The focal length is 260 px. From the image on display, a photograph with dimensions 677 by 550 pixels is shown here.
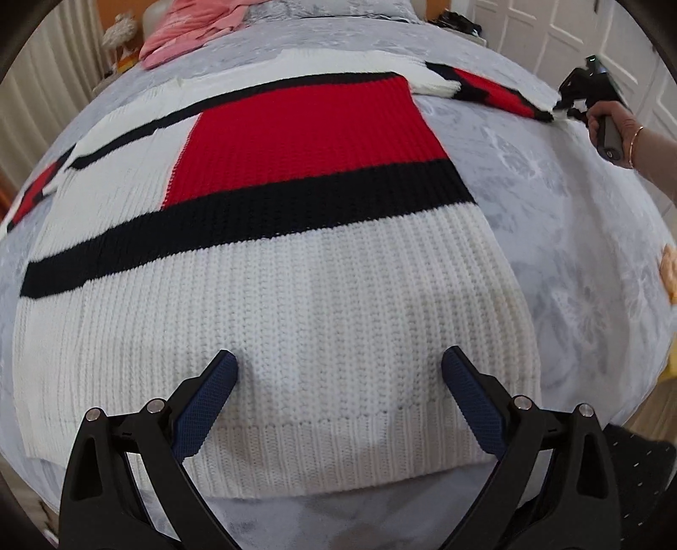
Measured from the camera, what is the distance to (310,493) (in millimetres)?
84

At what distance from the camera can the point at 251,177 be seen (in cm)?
16.3

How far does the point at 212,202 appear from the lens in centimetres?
15.3

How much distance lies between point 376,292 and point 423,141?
13.8 centimetres

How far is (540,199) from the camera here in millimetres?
173

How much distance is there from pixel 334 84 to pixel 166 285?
266 millimetres

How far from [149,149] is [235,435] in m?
0.271

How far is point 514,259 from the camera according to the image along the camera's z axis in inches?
5.59

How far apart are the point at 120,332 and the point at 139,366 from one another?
0.027m

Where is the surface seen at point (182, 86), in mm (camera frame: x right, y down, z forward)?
(-268, -326, 300)

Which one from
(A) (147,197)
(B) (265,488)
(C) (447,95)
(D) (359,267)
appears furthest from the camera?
(C) (447,95)

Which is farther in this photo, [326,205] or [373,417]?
[326,205]

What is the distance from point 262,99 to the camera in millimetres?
225

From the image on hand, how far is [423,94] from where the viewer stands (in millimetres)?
256

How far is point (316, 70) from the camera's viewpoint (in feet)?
0.947

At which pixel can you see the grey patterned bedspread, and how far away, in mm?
(550, 220), 162 mm

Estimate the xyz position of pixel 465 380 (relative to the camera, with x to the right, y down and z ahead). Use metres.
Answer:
(0.050, 0.041, 0.086)

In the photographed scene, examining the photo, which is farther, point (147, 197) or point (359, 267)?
point (147, 197)
